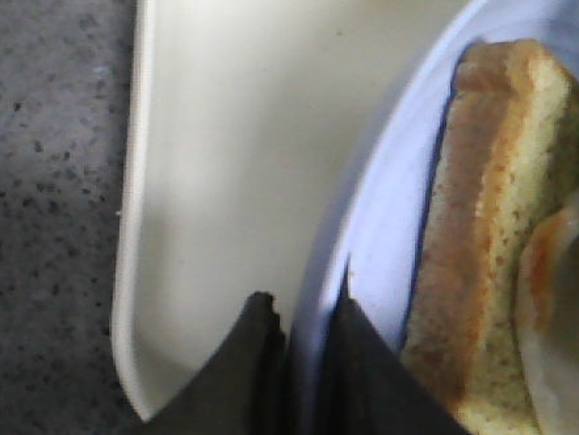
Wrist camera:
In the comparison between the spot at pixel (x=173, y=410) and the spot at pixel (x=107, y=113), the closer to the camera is the spot at pixel (x=173, y=410).
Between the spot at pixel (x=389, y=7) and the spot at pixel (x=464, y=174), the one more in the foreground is the spot at pixel (x=464, y=174).
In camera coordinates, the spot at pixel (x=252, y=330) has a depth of 106 millimetres.
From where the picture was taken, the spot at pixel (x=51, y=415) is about 159 millimetres away.
